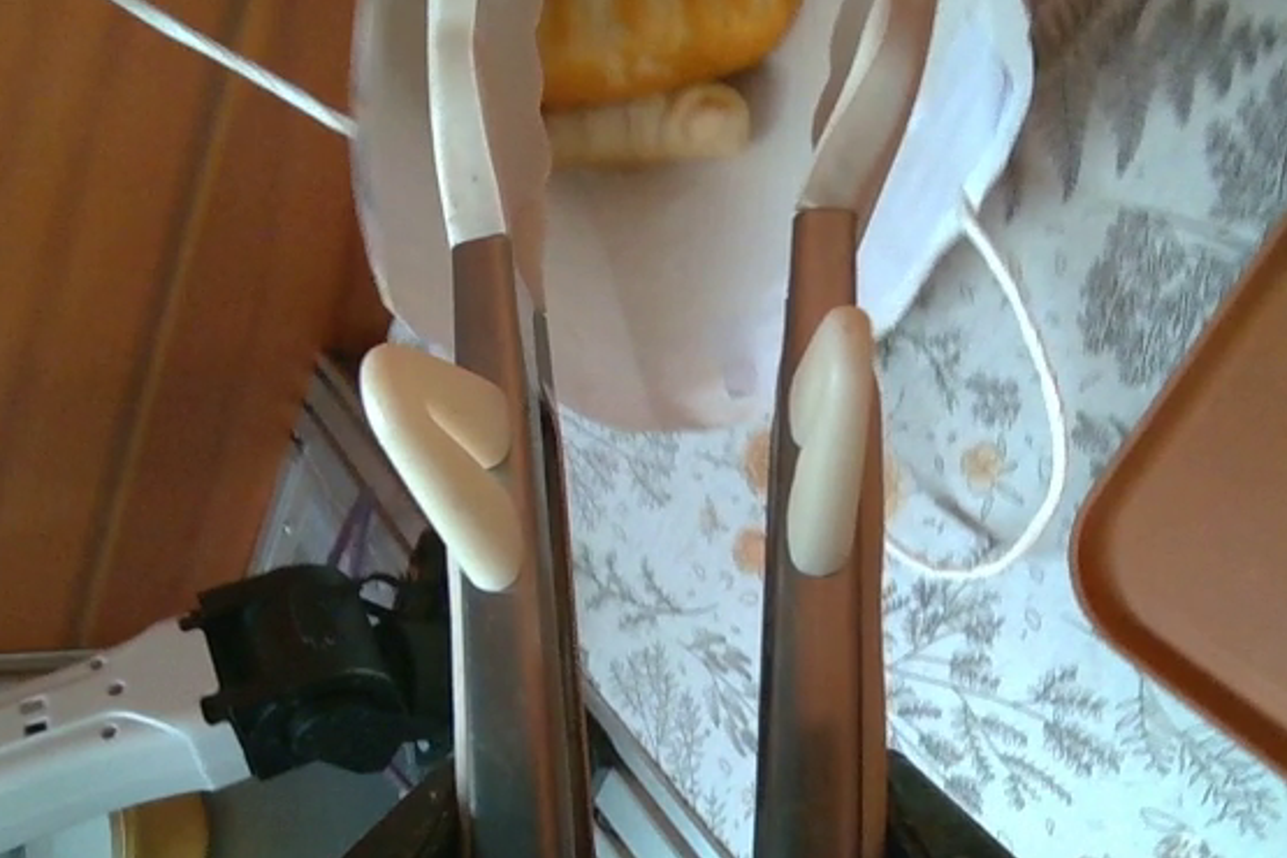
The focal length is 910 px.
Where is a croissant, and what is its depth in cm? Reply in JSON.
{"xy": [701, 121], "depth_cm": 39.4}
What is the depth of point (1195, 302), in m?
0.269
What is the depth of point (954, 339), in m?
0.324
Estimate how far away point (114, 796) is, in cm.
36.8
